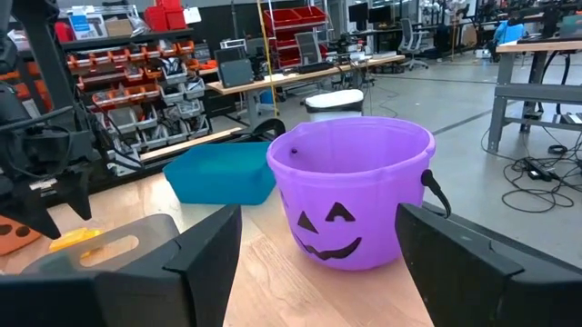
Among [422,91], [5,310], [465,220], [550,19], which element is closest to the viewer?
[5,310]

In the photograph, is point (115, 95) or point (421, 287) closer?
point (421, 287)

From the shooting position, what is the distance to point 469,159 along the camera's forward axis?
2.197m

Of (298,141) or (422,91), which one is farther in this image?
(422,91)

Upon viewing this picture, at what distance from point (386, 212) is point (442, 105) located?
3.720 metres

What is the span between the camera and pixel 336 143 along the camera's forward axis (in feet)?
1.310

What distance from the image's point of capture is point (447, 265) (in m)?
0.076

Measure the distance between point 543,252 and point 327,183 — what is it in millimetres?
1583

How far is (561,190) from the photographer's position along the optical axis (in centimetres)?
170.2

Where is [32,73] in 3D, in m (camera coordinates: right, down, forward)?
(-1.618, -0.568, 1.800)

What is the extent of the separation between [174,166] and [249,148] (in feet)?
0.462

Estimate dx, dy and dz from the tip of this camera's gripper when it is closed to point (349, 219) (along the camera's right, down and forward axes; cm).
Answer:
(4.2, 3.2, 16.2)

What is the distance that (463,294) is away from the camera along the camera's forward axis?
0.231ft

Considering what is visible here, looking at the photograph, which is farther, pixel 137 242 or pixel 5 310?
pixel 137 242

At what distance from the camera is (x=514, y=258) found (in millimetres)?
64

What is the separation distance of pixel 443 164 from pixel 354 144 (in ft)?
6.817

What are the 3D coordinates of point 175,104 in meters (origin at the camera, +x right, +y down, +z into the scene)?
(-0.853, -0.436, 2.134)

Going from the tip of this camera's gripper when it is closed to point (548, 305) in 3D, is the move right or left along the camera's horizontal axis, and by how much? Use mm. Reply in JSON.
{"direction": "right", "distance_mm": 33}

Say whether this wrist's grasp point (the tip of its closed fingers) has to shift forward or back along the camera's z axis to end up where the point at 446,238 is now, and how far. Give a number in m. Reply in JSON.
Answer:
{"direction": "back", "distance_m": 0.033}

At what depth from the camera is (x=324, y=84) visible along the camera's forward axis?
479.6cm

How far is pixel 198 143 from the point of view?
2.565 ft

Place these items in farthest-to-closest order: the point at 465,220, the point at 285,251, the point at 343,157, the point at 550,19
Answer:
the point at 550,19 > the point at 465,220 > the point at 343,157 > the point at 285,251

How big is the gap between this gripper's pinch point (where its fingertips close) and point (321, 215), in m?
0.173

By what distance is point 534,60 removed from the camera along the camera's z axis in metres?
2.243

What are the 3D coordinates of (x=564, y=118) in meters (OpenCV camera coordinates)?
(1.896, -0.321, 2.025)

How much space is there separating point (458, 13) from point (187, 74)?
4886 mm

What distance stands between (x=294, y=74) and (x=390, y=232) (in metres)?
2.340
